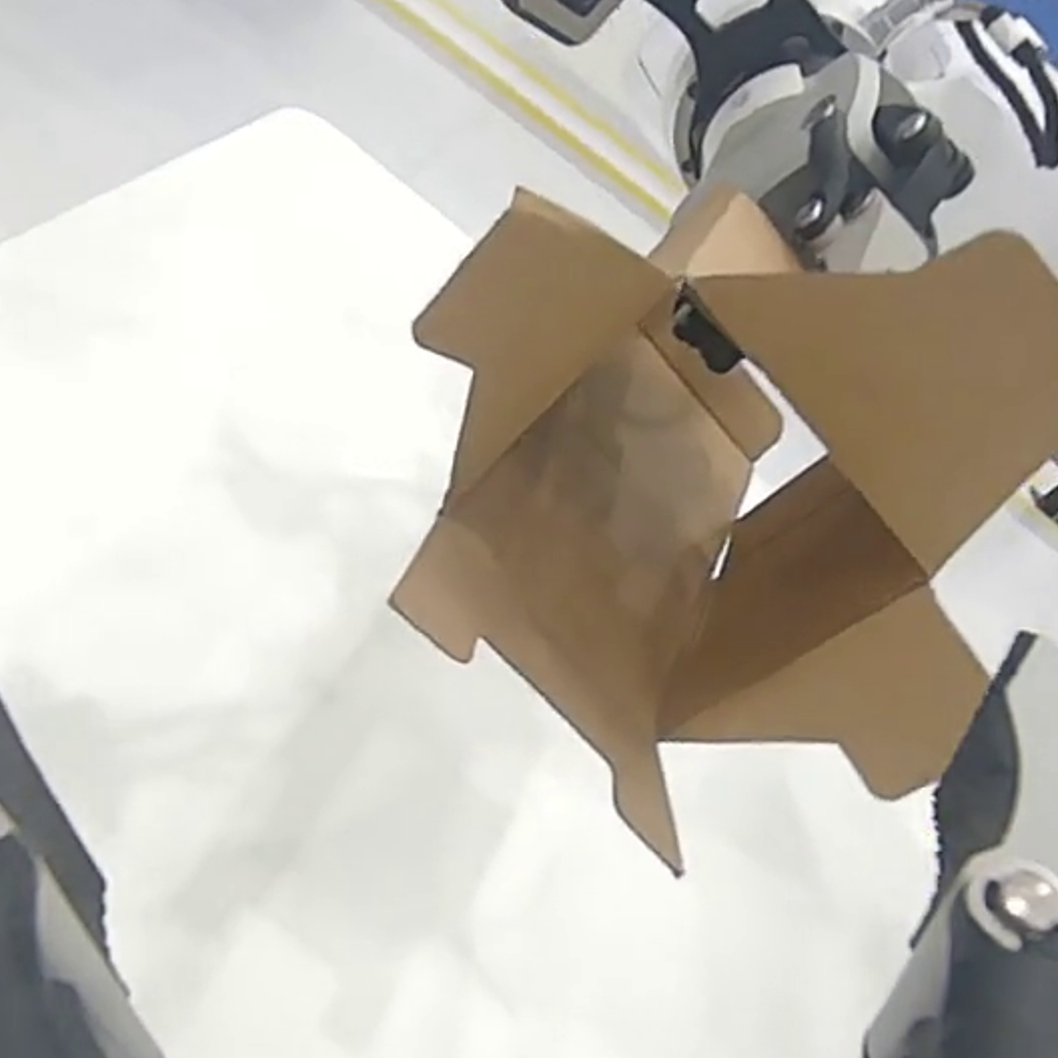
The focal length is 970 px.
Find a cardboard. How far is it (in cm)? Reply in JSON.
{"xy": [592, 546], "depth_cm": 26.1}
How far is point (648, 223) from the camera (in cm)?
287.5
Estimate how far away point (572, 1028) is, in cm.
34.6
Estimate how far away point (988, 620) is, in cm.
249.5
